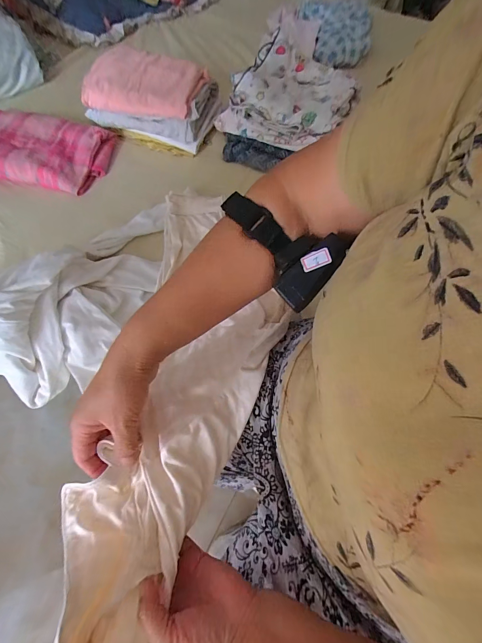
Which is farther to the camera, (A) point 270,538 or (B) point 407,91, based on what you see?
(A) point 270,538

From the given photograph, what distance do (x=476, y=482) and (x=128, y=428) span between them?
0.249 meters

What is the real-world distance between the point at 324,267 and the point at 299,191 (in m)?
0.067

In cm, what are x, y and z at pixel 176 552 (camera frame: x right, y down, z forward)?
(-6.0, 21.2, 28.2)

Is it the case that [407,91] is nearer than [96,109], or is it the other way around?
[407,91]

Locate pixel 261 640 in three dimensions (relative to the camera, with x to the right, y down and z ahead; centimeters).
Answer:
(1.5, 24.1, 23.2)

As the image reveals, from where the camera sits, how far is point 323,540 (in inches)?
10.26

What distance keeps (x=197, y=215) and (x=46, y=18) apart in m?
1.041

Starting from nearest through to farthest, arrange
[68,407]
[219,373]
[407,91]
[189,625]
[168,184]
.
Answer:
[407,91] < [189,625] < [219,373] < [168,184] < [68,407]

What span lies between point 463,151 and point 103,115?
33.67 inches

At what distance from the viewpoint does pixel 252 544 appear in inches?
16.27

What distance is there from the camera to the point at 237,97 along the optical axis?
2.352 ft

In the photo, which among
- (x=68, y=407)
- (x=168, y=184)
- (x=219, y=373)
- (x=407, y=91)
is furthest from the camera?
(x=68, y=407)

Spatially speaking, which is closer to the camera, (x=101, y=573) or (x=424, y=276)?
(x=424, y=276)

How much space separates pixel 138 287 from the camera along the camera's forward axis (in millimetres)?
554

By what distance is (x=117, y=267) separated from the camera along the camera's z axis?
1.855ft

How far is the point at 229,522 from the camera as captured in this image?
0.852m

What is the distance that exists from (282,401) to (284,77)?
2.713 feet

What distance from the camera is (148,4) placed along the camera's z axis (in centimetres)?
120.0

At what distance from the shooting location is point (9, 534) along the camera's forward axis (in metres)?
0.766

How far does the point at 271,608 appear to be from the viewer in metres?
0.249

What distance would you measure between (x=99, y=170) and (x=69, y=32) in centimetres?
70.5

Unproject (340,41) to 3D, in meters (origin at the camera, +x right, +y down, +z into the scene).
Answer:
(0.349, -0.987, 1.079)
